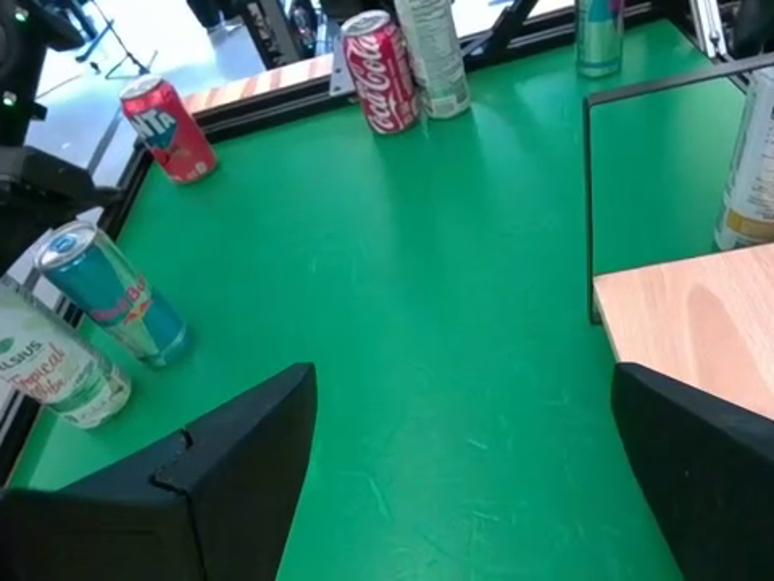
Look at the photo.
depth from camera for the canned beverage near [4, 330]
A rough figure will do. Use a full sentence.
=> The canned beverage near [4, 330] lies at roughly 36 cm from the camera.
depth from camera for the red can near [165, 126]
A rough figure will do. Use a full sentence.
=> The red can near [165, 126] lies at roughly 62 cm from the camera.
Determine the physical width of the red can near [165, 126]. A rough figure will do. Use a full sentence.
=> The red can near [165, 126] has a width of 6 cm.
